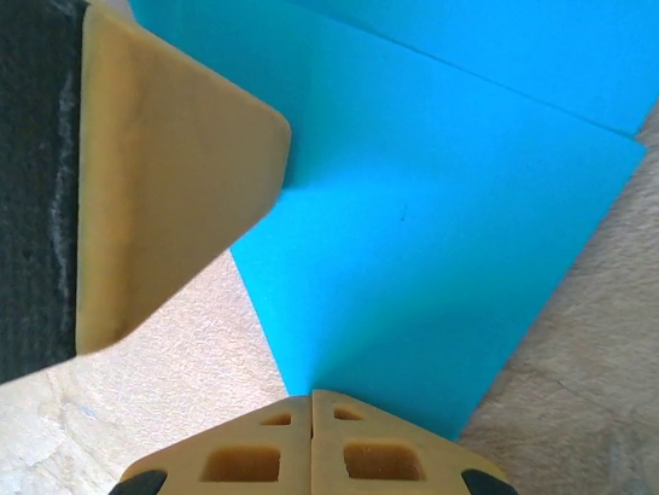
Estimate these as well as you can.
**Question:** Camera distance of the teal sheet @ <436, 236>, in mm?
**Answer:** approximately 71 mm

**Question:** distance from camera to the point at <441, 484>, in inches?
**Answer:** approximately 2.4 in

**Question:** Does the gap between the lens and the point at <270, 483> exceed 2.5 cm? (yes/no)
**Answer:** yes

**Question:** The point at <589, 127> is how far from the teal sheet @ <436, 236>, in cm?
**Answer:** approximately 2.4 cm

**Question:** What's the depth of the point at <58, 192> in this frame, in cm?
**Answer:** approximately 4.2 cm

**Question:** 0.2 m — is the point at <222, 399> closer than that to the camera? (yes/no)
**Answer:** yes

